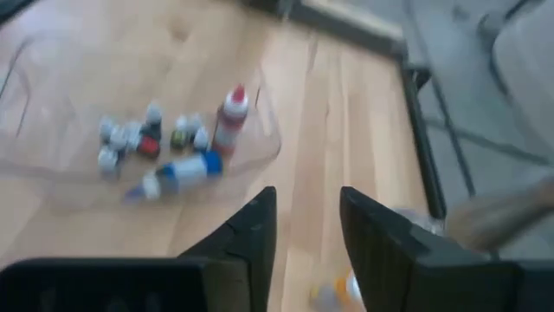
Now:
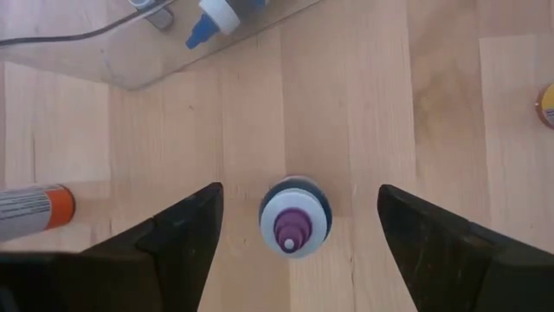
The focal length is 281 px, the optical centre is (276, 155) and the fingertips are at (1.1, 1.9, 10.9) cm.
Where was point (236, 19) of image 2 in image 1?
[158, 195]
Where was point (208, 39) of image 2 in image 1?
[136, 199]
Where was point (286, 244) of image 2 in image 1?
out of view
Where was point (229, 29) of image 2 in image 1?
[152, 199]
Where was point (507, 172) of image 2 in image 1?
out of view
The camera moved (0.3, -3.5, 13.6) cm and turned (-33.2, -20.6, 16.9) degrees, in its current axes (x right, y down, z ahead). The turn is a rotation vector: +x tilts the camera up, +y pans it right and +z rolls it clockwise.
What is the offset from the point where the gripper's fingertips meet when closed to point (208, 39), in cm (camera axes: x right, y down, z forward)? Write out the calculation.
In image 1: (136, 199)
Lens distortion: small
Corrected for the turn = (136, 199) rotated by (33.2, 20.6, -16.9) degrees = (238, 57)
Parallax in x = 238 − 208 = 30 px
Pixels from centre = 238 − 276 = -38 px
Depth = (focal length × move right − pixels from centre × move ahead) ÷ parallax = (281 × 0.3 − (-38) × 13.6) ÷ 30 = (84.3 − (-516.8)) ÷ 30 = 601.1 ÷ 30 = 20.0 cm
Right of the camera = (x − centre x) × depth ÷ focal length = (208 − 276) × 20.0 ÷ 281 = -4.8 cm
Down from the camera = (y − centre y) × depth ÷ focal length = (39 − 155) × 20.0 ÷ 281 = -8.3 cm
From the fingertips = (right, down, depth) − fingertips = (-4.8, -8.3, 20.0) − (1.1, 1.9, 10.9) = (-5.9, -10.2, 9.1) cm
Would the fingertips close on that exact spot? no
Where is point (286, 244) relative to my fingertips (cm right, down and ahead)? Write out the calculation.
In image 1: out of view, so can't triangulate
Depth ≈ 10.1 cm
Right of the camera = (x − centre x) × depth ÷ focal length = (286 − 276) × 10.1 ÷ 281 = 0.4 cm
Down from the camera = (y − centre y) × depth ÷ focal length = (244 − 155) × 10.1 ÷ 281 = 3.2 cm
From the fingertips = (right, down, depth) − fingertips = (0.4, 3.2, 10.1) − (1.1, 1.9, 10.9) = (-0.7, 1.3, -0.8) cm
Would the fingertips close on that exact spot? yes
